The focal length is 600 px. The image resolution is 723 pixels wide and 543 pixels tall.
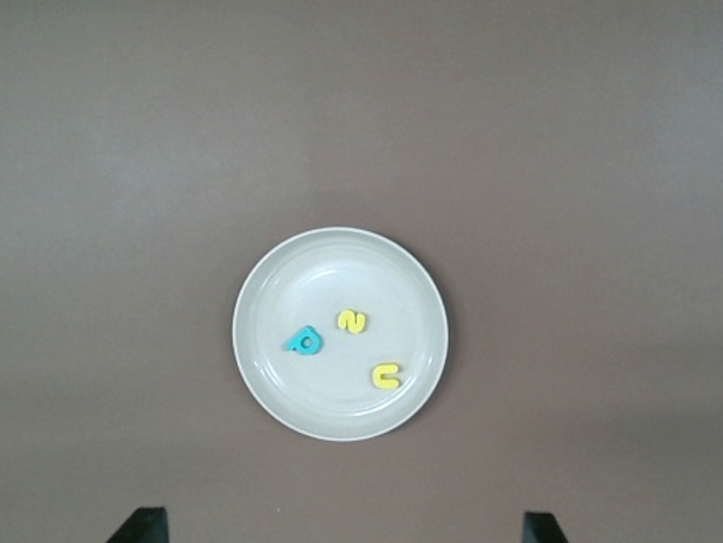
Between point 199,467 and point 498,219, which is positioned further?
point 199,467

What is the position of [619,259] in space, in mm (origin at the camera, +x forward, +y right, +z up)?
(532, 233, 10)

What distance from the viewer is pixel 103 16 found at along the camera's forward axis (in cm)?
58.0

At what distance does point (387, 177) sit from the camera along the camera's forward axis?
55.6cm

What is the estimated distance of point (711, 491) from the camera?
1.758ft

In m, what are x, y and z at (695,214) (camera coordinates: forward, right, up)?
(0.520, 0.297, 0.050)

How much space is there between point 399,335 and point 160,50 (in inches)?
13.59

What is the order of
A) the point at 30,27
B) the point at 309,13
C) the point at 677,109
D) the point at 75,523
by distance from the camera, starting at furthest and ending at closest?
the point at 75,523
the point at 30,27
the point at 309,13
the point at 677,109

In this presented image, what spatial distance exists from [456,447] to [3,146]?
20.79 inches

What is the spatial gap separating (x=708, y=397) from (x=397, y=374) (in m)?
0.288

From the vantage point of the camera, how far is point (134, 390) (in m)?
0.608

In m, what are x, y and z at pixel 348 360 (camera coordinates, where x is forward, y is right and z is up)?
(0.571, -0.012, -0.086)

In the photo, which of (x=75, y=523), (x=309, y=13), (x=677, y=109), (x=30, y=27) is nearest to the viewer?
(x=677, y=109)

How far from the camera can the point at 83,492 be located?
62.6 centimetres

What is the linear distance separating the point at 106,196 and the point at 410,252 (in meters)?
0.299

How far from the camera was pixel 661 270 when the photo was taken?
1.731ft

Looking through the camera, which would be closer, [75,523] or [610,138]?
[610,138]

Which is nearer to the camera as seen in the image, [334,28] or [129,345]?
[334,28]

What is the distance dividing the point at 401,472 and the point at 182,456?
0.223 metres

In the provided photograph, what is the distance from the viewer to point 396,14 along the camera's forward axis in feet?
1.780

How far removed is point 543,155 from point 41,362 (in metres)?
0.533

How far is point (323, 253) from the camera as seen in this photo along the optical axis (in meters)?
0.561

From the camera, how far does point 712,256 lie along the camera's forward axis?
1.708ft
